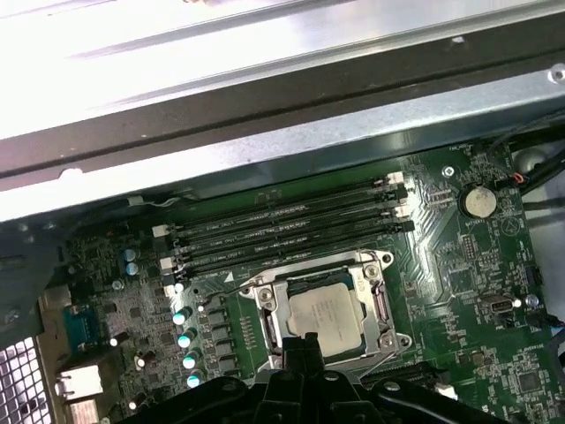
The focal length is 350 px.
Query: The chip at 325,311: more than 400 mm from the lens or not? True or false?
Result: false
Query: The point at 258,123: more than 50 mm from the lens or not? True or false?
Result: true
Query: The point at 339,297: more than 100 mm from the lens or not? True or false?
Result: true
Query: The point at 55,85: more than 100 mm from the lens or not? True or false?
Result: true
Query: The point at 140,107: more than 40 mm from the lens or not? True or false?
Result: true
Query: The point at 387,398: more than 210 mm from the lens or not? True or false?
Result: false
